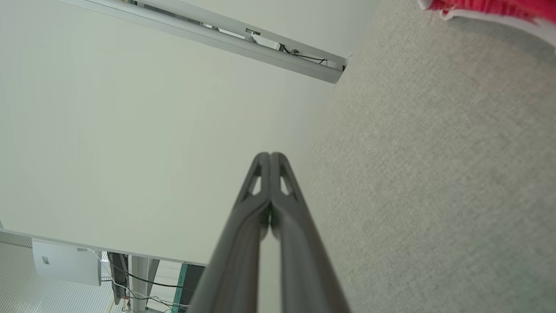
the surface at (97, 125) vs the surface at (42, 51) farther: The surface at (97, 125).
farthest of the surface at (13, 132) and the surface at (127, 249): The surface at (127, 249).
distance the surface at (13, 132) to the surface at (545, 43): 1100 millimetres.
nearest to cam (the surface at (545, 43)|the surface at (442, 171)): The surface at (545, 43).
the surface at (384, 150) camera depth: 222 millimetres.
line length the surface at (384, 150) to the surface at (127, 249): 1209 millimetres.
